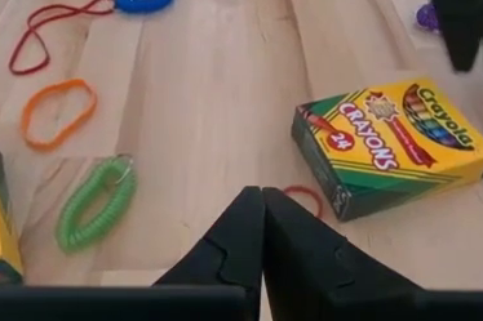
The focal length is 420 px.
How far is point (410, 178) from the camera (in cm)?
22.9
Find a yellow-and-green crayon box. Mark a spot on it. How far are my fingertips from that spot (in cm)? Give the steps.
Where the fingertips would meet: at (268, 202), depth ≈ 10.9 cm
Yellow-and-green crayon box: at (395, 142), depth ≈ 24.5 cm
Ahead = object depth - fingertip depth = 24.5 - 10.9 = 13.6 cm
Right of the fingertips ≈ 8.7 cm
Down from the fingertips ≈ -1.2 cm
Total distance = √(ahead² + right² + down²) = √(13.6² + 8.7² + (-1.2)²) = 16.2 cm
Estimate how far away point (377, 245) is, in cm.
23.2
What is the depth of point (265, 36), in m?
0.359
